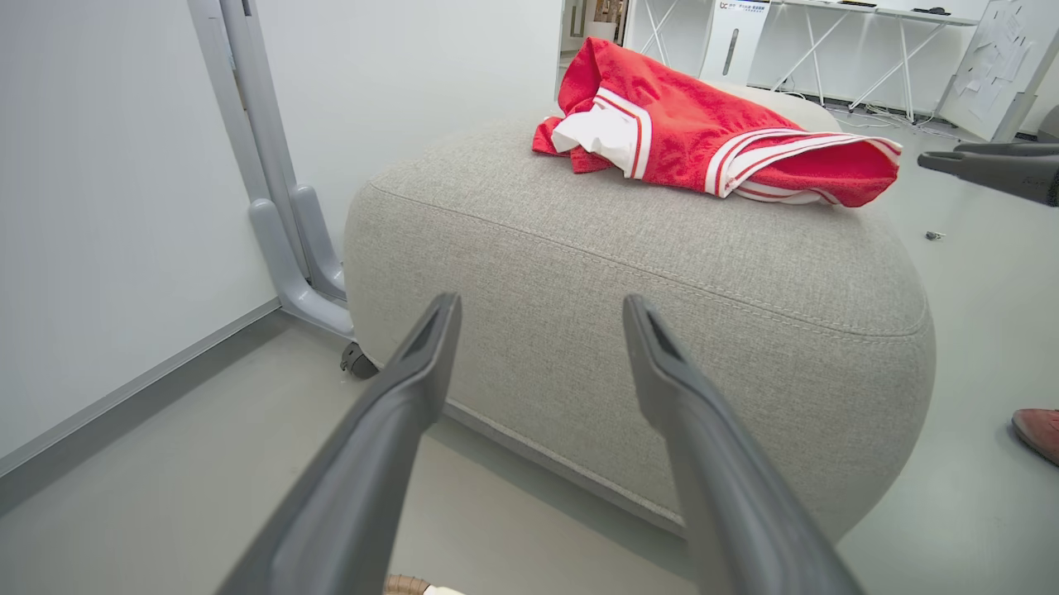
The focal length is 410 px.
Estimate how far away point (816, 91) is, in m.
2.421
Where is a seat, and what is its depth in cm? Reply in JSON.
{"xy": [645, 273], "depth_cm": 29.5}
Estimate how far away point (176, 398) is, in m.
0.544
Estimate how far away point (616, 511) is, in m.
0.459
